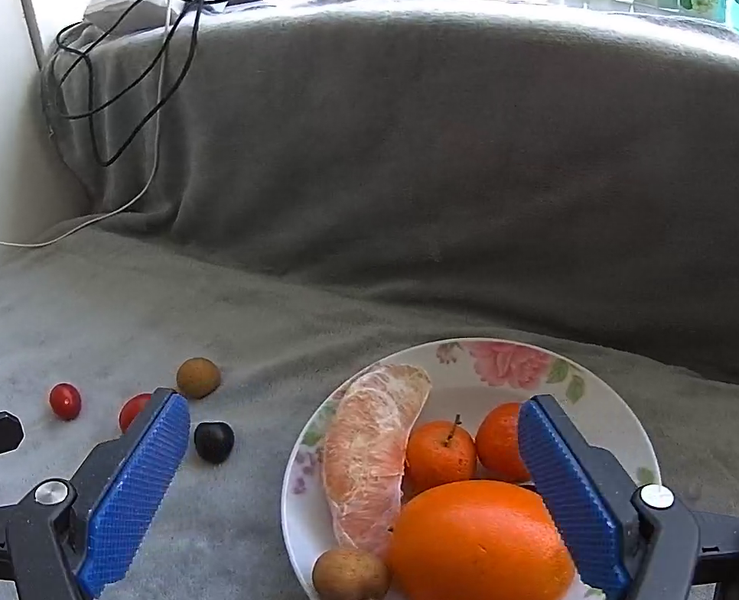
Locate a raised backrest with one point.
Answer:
(500, 156)

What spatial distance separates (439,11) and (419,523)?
10.18 inches

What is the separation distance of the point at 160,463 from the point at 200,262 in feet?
1.043

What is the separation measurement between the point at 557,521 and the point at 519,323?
0.244 meters

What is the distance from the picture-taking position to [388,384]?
0.231 meters

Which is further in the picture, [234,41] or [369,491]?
[234,41]

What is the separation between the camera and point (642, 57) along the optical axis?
0.189 meters

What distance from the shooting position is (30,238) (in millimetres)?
449

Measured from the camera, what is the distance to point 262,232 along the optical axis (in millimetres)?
392

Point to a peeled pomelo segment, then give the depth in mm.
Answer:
(374, 454), 205 mm

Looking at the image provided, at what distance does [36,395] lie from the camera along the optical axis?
0.286m

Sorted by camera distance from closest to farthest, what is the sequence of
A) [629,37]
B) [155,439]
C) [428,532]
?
[155,439], [428,532], [629,37]

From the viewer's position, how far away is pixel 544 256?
28.9 centimetres

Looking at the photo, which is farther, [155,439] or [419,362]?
[419,362]

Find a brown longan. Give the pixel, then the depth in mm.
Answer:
(351, 574), 157 mm

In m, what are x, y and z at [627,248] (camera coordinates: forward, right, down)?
(0.257, 0.158, -0.029)

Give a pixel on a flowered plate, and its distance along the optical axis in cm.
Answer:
(615, 400), 22.1 cm

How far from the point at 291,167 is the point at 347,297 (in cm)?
10.5

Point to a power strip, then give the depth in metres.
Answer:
(133,7), 0.329 metres

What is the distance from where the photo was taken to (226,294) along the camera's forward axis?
1.165ft

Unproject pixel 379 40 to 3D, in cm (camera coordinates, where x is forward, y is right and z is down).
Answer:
(24.6, 0.7, -15.1)

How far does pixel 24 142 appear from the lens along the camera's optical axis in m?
0.410
